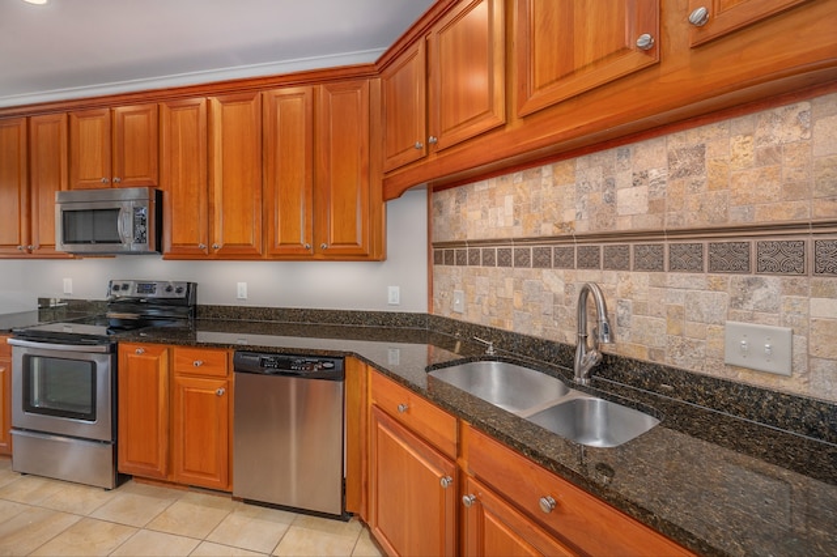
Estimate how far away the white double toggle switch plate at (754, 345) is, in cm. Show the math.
Endpoints: (724, 347), (792, 347)
Actual size: about 17.0 cm
Size in pixels = 792 - 724 = 68 px
Focal length: about 390 px
Depth = focal length * actual size / size in pixels = 390 * 17.0 / 68 = 97.5 cm
